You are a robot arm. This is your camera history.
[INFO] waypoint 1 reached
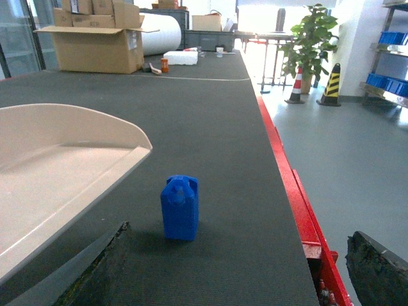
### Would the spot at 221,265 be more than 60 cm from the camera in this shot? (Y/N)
N

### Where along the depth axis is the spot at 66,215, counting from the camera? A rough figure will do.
about 23 cm

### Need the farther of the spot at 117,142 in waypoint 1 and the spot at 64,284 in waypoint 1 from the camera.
the spot at 117,142 in waypoint 1

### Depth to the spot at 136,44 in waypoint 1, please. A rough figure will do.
about 159 cm

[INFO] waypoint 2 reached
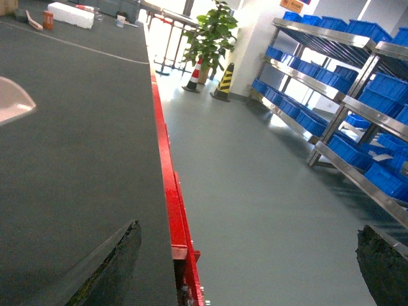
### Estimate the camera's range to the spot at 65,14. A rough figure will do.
about 159 cm

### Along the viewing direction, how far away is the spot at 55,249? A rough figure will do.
about 35 cm

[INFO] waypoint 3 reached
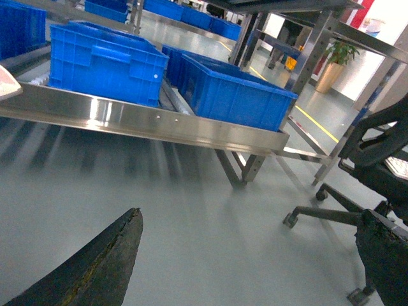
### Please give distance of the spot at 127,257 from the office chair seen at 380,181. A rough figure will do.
about 104 cm

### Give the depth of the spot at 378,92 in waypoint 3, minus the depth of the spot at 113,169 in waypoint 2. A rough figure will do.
75 cm

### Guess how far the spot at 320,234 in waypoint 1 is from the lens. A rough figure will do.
about 38 cm

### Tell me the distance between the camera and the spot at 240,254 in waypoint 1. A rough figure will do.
about 35 cm

